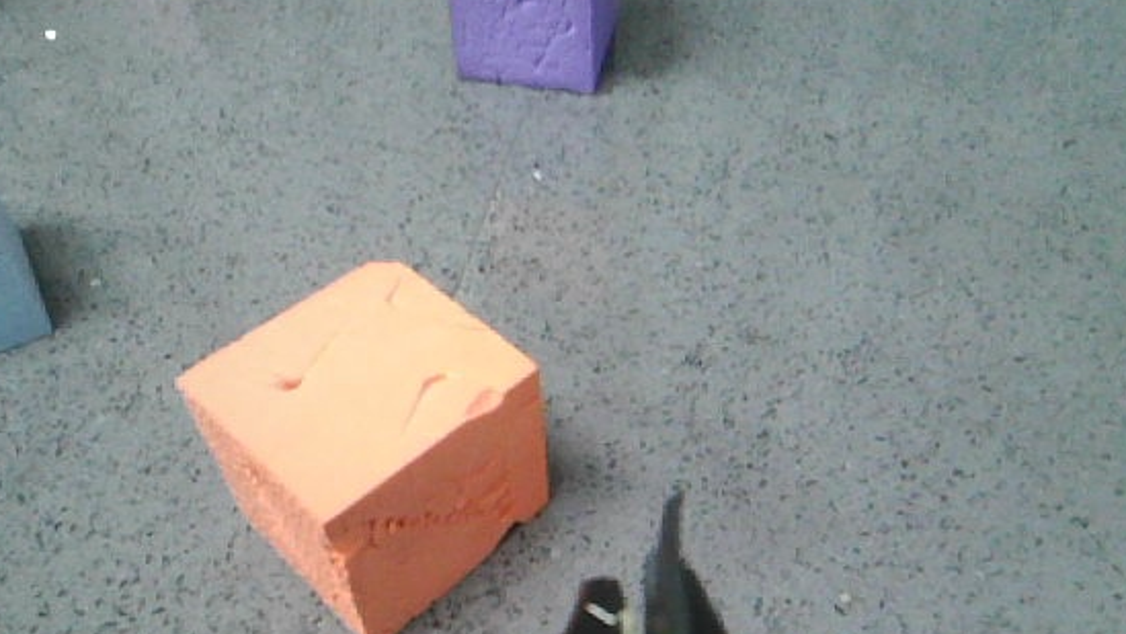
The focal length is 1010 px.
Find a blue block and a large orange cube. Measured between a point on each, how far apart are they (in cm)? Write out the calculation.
Blue block: pixel (11, 319), depth ≈ 32.0 cm
Large orange cube: pixel (372, 421), depth ≈ 23.3 cm
Gap across the image ≈ 13.7 cm
Depth gap = 32.0 − 23.3 = 8.7 cm
Distance = √(gap across the image² + depth gap²) = √(13.7² + 8.7²) = 16.2 cm
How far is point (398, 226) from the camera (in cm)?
36.8
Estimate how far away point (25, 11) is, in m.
0.461
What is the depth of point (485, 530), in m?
0.269
